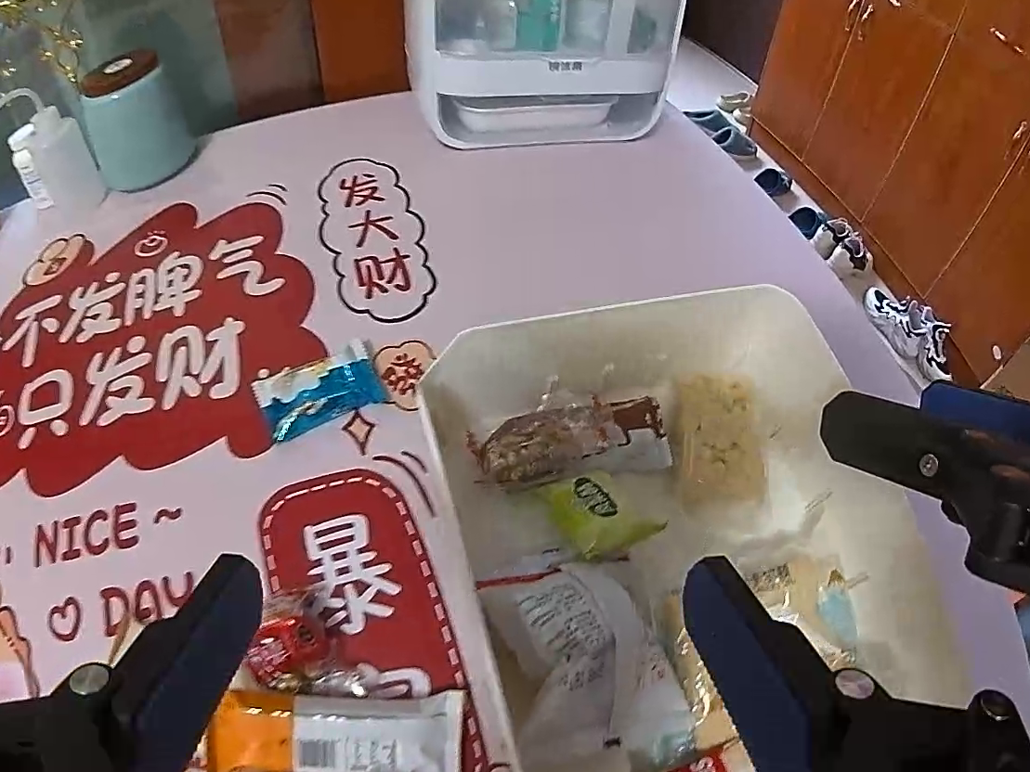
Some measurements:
If the blue packet @ (302, 396) stays put and the teal canister is nudged so they touch, which way is the teal canister nudged, right or left, as the camera sees it?
right
To stack the blue packet @ (302, 396) on top of the teal canister, which way across the picture must the blue packet @ (302, 396) be moved, right or left?
left
If the photo were a map with north at the top, would the teal canister be south of the blue packet @ (302, 396)?
no
